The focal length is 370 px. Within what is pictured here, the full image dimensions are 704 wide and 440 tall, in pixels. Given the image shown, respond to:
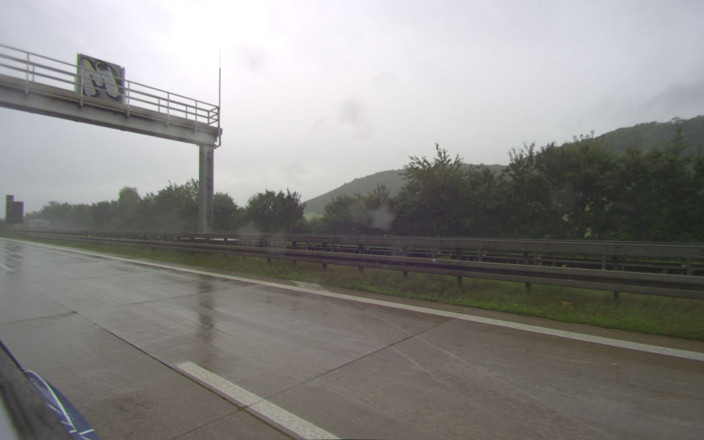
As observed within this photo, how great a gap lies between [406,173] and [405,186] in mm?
2082

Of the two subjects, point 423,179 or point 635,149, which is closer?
point 635,149

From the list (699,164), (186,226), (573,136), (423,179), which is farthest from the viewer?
(186,226)

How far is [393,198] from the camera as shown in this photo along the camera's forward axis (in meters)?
38.8

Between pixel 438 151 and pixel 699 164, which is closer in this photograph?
pixel 699 164

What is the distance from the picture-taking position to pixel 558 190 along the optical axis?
1114 inches

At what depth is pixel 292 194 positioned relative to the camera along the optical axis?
158 ft

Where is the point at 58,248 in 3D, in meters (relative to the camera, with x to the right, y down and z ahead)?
(-21.65, 2.13, 27.49)

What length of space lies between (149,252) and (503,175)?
2858 centimetres

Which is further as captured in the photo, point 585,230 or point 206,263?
point 585,230

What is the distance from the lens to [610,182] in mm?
24559

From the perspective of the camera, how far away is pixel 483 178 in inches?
1286

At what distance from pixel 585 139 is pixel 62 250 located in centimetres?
3632

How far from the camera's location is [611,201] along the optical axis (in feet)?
86.1

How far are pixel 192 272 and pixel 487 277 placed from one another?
900 centimetres

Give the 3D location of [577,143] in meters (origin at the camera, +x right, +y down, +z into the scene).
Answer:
(17.15, -5.46, 27.20)

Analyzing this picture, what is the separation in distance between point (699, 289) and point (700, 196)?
2544cm

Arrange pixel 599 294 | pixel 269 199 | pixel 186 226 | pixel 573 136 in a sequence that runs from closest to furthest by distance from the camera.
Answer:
pixel 599 294 < pixel 573 136 < pixel 269 199 < pixel 186 226

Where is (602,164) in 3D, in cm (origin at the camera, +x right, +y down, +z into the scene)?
(1801, -373, 2572)

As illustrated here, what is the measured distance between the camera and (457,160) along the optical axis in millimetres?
32378

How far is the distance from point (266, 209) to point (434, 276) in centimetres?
4569

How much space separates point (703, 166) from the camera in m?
22.3

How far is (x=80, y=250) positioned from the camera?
22.8 metres
